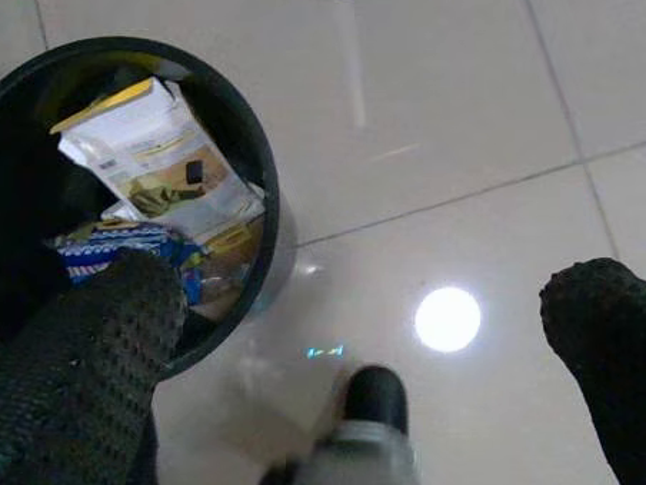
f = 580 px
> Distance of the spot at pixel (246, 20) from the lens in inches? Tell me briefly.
It's roughly 26.8 inches from the lens.
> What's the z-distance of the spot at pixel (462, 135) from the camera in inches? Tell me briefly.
Close to 25.8 inches.
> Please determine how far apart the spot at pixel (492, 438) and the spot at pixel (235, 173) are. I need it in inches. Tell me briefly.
About 15.4 inches, straight-line.
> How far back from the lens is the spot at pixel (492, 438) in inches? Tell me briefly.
The spot at pixel (492, 438) sits about 24.9 inches away.
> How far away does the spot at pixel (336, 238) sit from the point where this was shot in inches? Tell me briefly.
Its depth is about 26.0 inches.
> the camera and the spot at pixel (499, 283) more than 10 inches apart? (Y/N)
Y
